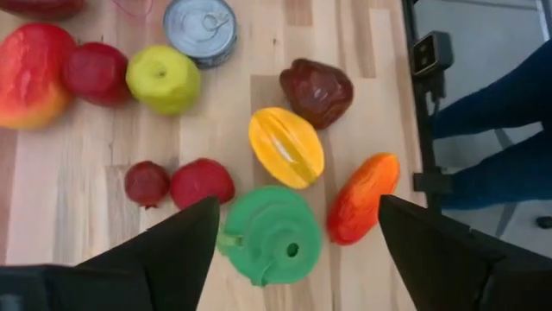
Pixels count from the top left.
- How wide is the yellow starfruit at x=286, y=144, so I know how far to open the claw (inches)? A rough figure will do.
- 3 in.
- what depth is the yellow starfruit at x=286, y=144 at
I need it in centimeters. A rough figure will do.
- 31 cm.
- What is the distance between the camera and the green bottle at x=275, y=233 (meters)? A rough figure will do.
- 0.17 m.
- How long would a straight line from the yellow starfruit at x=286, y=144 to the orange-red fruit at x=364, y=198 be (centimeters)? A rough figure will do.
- 11 cm.
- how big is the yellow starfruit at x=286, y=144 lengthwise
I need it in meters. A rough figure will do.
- 0.11 m.
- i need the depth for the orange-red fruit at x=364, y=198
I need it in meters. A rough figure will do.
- 0.32 m.
